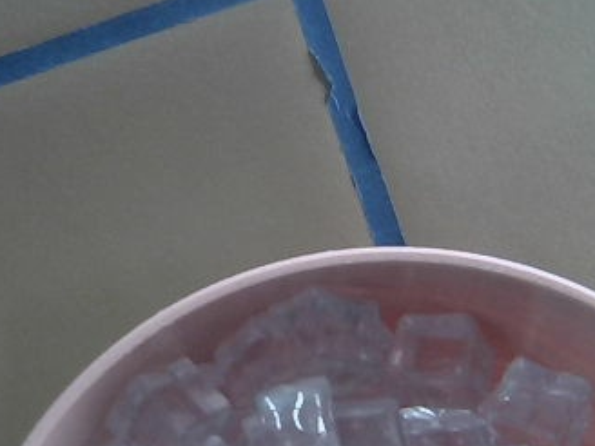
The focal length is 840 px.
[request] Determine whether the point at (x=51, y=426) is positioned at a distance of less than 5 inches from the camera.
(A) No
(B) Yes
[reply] (A) No
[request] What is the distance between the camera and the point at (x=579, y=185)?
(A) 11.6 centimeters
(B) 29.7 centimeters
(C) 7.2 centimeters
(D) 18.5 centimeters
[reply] (B) 29.7 centimeters
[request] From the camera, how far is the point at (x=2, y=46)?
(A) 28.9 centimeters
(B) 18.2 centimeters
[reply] (A) 28.9 centimeters
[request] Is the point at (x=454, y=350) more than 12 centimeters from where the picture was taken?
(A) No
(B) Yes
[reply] (B) Yes
